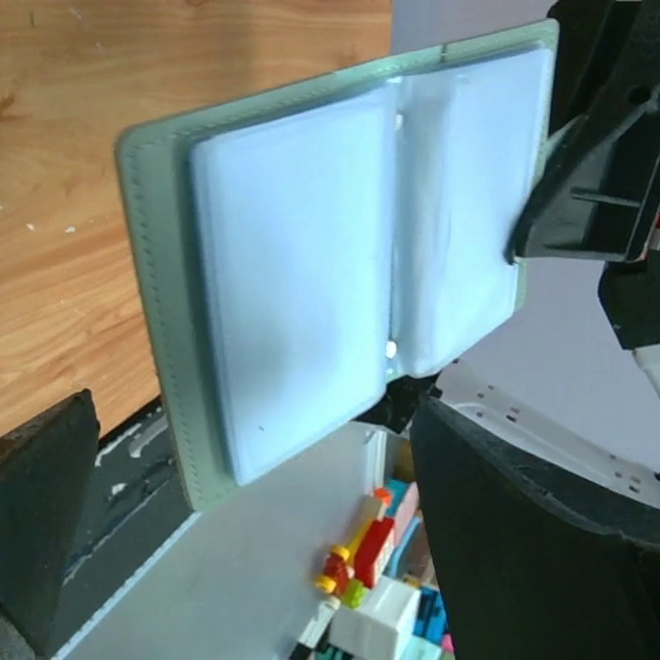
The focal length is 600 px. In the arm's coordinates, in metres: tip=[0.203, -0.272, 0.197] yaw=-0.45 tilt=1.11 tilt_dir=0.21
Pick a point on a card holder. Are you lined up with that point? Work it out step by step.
Card holder: at (323, 195)
Going straight down, the gripper lands at: (246, 403)
Error right in the picture ≈ 0.013 m
Error up in the picture ≈ 0.052 m
Picture right, in the arm's axes = (cos(yaw), sin(yaw)) = (cos(-0.45), sin(-0.45)) = (0.900, -0.435)
Picture up, in the arm's axes = (-sin(yaw), cos(yaw)) = (0.435, 0.900)
Move = error right · picture right + error up · picture up = 0.013 · (0.900, -0.435) + 0.052 · (0.435, 0.900) = (0.034, 0.041) m
New position = tip + move = (0.203, -0.272) + (0.034, 0.041) = (0.237, -0.231) m
Length of the move = √(0.034² + 0.041²) = 0.053 m
Lined up (within 0.02 m)? 0.053 ≥ 0.02, so no
